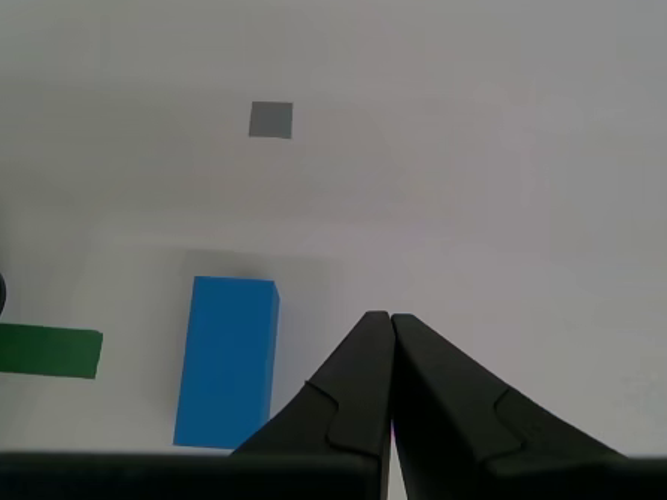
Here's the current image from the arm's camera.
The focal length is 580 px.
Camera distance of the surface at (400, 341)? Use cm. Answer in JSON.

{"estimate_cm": 9.1}

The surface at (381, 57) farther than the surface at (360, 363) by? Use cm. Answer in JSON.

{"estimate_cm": 28.2}

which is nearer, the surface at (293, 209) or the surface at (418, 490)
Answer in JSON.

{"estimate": "surface at (418, 490)"}

